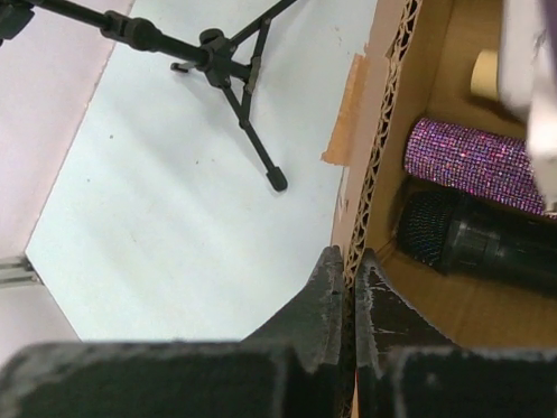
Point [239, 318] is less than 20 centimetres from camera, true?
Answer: Nope
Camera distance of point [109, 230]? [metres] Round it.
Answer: ~0.62 metres
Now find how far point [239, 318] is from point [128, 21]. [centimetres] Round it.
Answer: ~28 centimetres
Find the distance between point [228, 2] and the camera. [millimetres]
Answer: ~500 millimetres
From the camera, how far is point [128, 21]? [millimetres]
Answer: ~345 millimetres
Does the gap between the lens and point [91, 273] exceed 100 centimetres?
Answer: Nope
